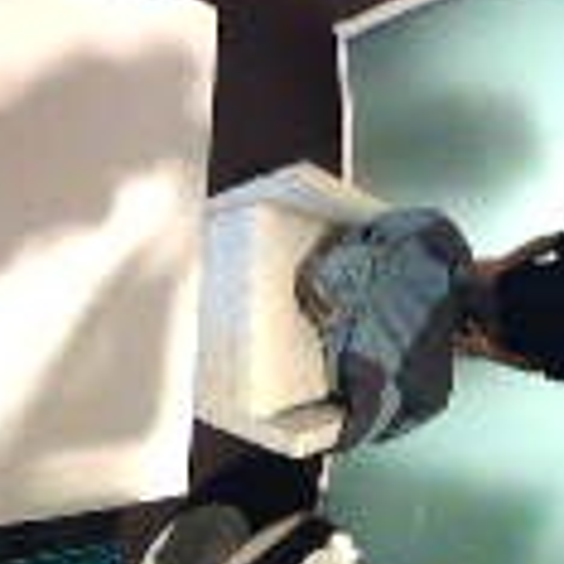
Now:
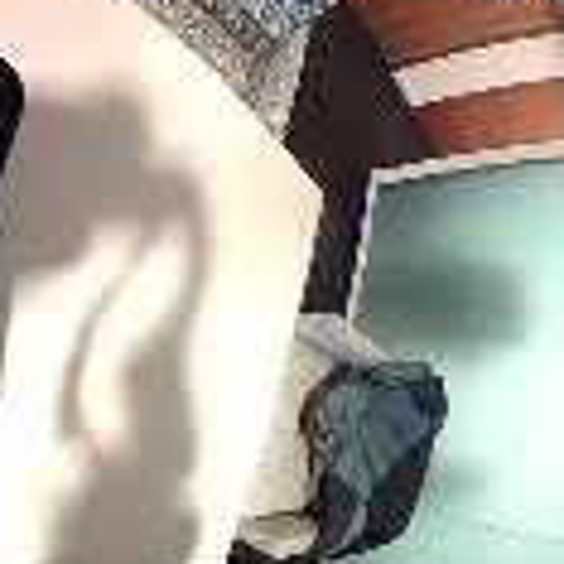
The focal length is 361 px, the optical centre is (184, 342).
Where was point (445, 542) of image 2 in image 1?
[496, 411]
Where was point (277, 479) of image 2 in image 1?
[287, 367]
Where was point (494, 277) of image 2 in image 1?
[491, 108]
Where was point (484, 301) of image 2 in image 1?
[487, 134]
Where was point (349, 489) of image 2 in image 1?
[373, 365]
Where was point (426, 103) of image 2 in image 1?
out of view
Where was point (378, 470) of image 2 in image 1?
[403, 338]
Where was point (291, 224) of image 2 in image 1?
[170, 44]
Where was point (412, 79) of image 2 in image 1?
out of view
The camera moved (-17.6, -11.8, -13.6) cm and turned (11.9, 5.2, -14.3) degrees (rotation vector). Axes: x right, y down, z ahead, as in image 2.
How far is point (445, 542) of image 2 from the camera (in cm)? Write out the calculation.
Match in image 1: (496, 411)
Lens distortion: too large to triangulate
Depth ~ 147.1 cm
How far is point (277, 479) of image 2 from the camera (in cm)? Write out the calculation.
Match in image 1: (287, 367)
Lens distortion: too large to triangulate
Depth ~ 120.7 cm
